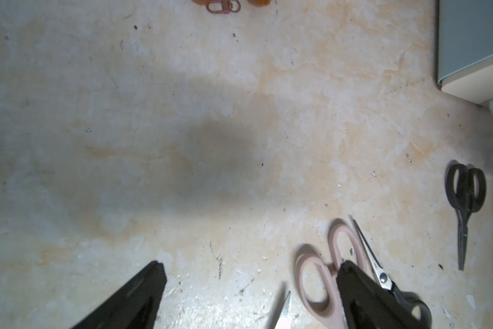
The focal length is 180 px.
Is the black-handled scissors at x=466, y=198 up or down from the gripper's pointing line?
down

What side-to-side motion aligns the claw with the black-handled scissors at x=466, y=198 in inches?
10 right

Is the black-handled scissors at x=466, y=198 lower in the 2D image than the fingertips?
no

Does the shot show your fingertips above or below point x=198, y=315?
above

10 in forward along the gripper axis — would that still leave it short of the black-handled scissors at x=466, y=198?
no

